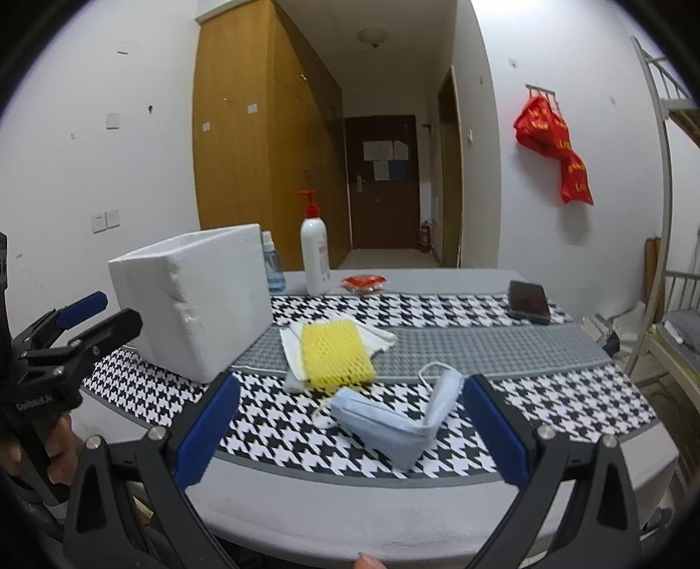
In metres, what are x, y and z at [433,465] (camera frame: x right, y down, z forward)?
(0.066, 0.134, 0.176)

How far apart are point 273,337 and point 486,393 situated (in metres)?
0.337

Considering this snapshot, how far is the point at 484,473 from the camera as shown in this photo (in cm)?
15.8

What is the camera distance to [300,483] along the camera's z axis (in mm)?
169

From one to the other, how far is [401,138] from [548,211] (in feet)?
9.553

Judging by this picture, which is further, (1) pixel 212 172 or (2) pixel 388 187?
(2) pixel 388 187

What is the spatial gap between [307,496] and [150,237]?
155.3cm

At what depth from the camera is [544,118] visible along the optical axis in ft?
2.733

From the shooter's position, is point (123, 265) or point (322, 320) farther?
point (322, 320)

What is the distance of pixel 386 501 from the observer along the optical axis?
0.151 meters

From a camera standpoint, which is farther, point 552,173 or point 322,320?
point 552,173

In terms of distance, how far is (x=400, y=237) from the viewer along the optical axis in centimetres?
395.0

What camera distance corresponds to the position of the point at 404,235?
3921mm

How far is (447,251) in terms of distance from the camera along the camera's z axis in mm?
2814

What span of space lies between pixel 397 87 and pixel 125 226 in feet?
12.691

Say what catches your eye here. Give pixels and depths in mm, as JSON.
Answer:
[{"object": "blue face mask", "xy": [389, 420], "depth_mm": 179}]

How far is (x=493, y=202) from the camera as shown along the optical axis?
128.2cm

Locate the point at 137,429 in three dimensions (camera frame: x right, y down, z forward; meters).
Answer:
(-0.236, 0.146, 0.199)
